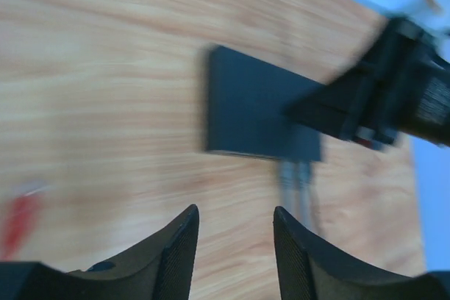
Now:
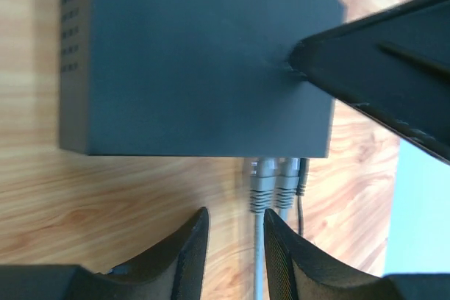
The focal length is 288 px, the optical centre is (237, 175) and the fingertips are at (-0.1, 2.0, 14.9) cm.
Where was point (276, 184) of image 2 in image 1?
[294, 176]
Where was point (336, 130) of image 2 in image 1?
[335, 151]
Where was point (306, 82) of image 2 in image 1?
[300, 123]
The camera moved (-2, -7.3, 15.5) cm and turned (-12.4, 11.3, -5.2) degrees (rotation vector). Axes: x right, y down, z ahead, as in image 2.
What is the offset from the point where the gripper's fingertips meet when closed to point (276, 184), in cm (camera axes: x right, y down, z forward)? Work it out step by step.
In image 1: (294, 176)
Lens distortion: small
With the camera's turn undone = (294, 176) rotated by (12.4, -11.3, 5.2) degrees = (239, 116)
Shift in y = 116 − 184 = -68 px
Pixels from centre = 116 − 175 = -59 px
Depth = (focal length × move down − pixels from centre × move ahead) / shift = (288 × (-7.3) − (-59) × 15.5) / (-68) = (-2102.4 − (-914.5)) / (-68) = -1187.9 / (-68) = 17.5 cm
Right of the camera = (x − centre x) × depth / focal length = (276 − 237) × 17.5 / 288 = 2.4 cm
Down from the camera = (y − centre y) × depth / focal length = (184 − 175) × 17.5 / 288 = 0.5 cm
Offset = (right, down, depth) − fingertips = (2.4, 0.5, 17.5) − (-0.1, 2.0, 14.9) = (2.5, -1.5, 2.6) cm
Would the fingertips close on that exact spot? no
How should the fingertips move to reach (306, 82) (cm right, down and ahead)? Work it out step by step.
In image 1: (300, 123)
Lens distortion: small
With the camera's turn undone = (300, 123) rotated by (12.4, -11.3, 5.2) degrees = (252, 61)
Shift in x = 252 − 306 = -54 px
Pixels from centre = 252 − 237 = 15 px
Depth = (focal length × move right − pixels from centre × move ahead) / shift = (288 × (-2) − 15 × 15.5) / (-54) = (-576 − 232.5) / (-54) = -808.5 / (-54) = 15.0 cm
Right of the camera = (x − centre x) × depth / focal length = (306 − 237) × 15.0 / 288 = 3.6 cm
Down from the camera = (y − centre y) × depth / focal length = (82 − 175) × 15.0 / 288 = -4.8 cm
Offset = (right, down, depth) − fingertips = (3.6, -4.8, 15.0) − (-0.1, 2.0, 14.9) = (3.7, -6.8, 0.1) cm
Would the fingertips close on that exact spot? no
